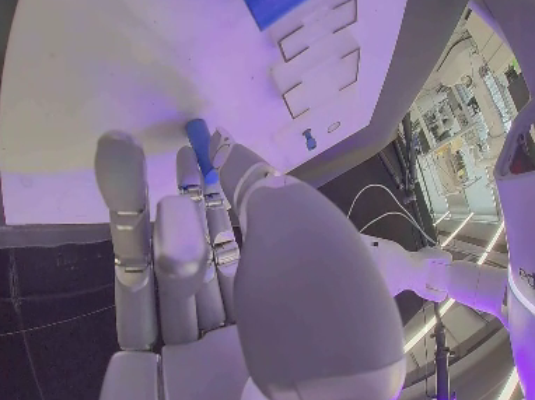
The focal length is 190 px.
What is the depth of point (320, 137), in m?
0.28
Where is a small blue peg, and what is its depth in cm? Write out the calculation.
Pixel: (199, 143)
Edge pixels: (193, 119), (211, 172)
Apparent size = √((211 − 193)² + (172 − 119)²) = 56 px
Actual size ≈ 3.8 cm
Depth = focal length × actual size / apparent size = 190 × 3.8 / 56 = 12.9 cm
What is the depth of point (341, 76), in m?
0.14
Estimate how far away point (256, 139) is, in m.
0.21
